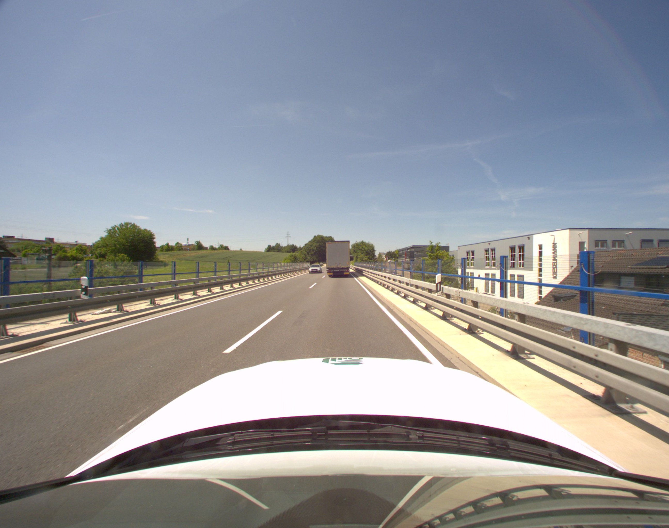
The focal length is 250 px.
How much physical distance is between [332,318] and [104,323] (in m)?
6.02

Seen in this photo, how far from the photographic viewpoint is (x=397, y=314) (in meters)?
7.61

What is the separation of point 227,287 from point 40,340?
1106 centimetres

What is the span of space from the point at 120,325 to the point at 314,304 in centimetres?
578

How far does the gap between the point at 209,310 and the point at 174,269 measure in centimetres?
479

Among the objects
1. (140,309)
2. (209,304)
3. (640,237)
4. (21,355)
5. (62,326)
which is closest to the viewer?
(21,355)

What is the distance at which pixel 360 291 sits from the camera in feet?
44.4

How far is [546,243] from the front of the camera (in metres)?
50.9

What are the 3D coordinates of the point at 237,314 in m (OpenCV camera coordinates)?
(-3.20, 1.63, 7.90)

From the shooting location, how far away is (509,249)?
6261 cm

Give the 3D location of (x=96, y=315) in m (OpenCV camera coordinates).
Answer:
(-7.15, 1.54, 7.36)

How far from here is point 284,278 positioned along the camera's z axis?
26.0m

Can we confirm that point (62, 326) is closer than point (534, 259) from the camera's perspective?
Yes

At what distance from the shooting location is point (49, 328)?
5989mm

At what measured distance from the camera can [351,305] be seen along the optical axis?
9405 millimetres

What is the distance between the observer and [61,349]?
4821 millimetres

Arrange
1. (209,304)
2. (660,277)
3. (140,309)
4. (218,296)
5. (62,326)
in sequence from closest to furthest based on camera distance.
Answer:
(62,326) → (140,309) → (209,304) → (218,296) → (660,277)

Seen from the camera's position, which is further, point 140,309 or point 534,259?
point 534,259

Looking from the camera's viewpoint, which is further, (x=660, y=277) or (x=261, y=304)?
(x=660, y=277)

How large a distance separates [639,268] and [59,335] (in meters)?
31.1

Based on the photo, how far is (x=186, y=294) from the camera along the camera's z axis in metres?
12.2

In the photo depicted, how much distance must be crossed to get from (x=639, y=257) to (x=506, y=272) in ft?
83.3

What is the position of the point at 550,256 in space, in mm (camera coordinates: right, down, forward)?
(42186, -1103, 50061)
